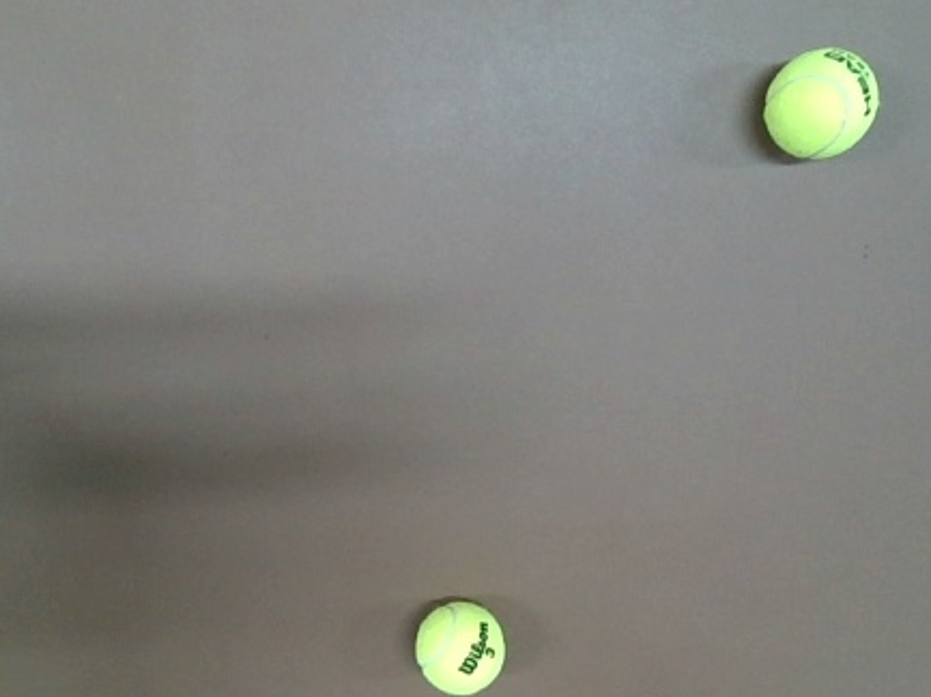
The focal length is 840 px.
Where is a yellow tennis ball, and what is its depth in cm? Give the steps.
Pixel: (822, 95)
Opposite edges: (821, 50), (821, 158)
Span in the image = 158 − 50 = 108 px
Real span ≈ 6.5 cm
Distance = focal length × real span ÷ span in the image = 840 × 6.5 ÷ 108 = 50.6 cm
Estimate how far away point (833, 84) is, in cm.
50.5
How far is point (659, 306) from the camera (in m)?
0.599
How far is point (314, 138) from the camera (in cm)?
56.6
